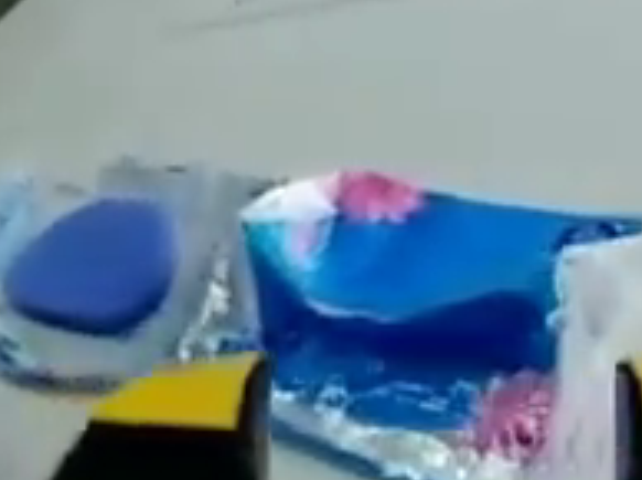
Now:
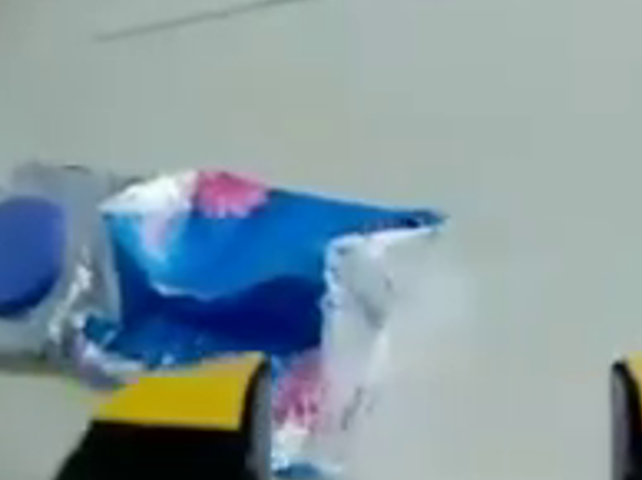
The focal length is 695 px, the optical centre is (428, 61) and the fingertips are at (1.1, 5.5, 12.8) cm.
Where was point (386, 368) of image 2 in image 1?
[600, 388]
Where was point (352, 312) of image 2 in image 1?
[578, 331]
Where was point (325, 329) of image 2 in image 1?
[558, 351]
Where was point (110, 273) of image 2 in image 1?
[248, 289]
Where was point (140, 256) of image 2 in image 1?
[286, 270]
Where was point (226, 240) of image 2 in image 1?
[382, 249]
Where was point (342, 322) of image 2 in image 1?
[570, 342]
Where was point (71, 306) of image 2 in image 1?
[203, 327]
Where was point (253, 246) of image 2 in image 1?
[418, 256]
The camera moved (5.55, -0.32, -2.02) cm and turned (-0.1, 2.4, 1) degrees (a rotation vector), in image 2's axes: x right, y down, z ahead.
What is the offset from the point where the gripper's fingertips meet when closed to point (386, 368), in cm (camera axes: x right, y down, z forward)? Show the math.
Match in image 1: (600, 388)
Lens distortion: too large to triangulate
Estimated depth ≈ 20.6 cm
Right of the camera ≈ -1.3 cm
Down from the camera ≈ 9.8 cm
Offset = (right, down, depth) - fingertips = (-1.3, 9.8, 20.6) - (1.1, 5.5, 12.8) = (-2.4, 4.3, 7.8) cm
Between the fingers? no
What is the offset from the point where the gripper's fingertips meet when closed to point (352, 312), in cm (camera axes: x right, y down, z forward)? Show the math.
Match in image 1: (578, 331)
Lens distortion: large, but it has little effect on this depth
With the camera's turn undone = (578, 331) rotated by (0.1, -2.4, -1) degrees = (552, 325)
Parallax in x = 552 - 352 = 200 px
Pixels from centre = 552 - 428 = 124 px
Depth = (focal length × move right - pixels from centre × move ahead) / parallax = (695 × 5.55 - 124 × (-2.02)) / 200 = (3857.25 - (-250.48)) / 200 = 4107.73 / 200 = 20.5 cm
Right of the camera ≈ -2.4 cm
Down from the camera ≈ 7.9 cm
Offset = (right, down, depth) - fingertips = (-2.4, 7.9, 20.5) - (1.1, 5.5, 12.8) = (-3.5, 2.4, 7.7) cm
Between the fingers? no
